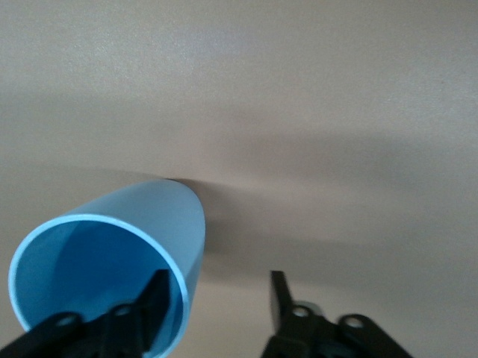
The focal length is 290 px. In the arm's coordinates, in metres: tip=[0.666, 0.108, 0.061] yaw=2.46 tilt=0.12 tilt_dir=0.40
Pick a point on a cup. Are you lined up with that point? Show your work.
Cup: pixel (113, 254)
Where the gripper would land: (230, 239)
Offset right in the image ≈ -0.071 m
Offset up in the image ≈ 0.008 m (measured parallel to the ground, though from here the point appears below the landing spot)
Image right, in the arm's axes = (cos(yaw), sin(yaw)) = (cos(2.46), sin(2.46)) = (-0.777, 0.630)
Image up, in the arm's axes = (-sin(yaw), cos(yaw)) = (-0.630, -0.777)
Move = offset right · image right + offset up · image up = -0.071 · (-0.777, 0.630) + 0.008 · (-0.630, -0.777) = (0.050, -0.051) m
Target = tip + move = (0.666, 0.108) + (0.050, -0.051) = (0.716, 0.057) m
Distance to move = √(0.050² + (-0.051)²) = 0.071 m
Lined up (within 0.02 m)? 0.071 ≥ 0.02, so no
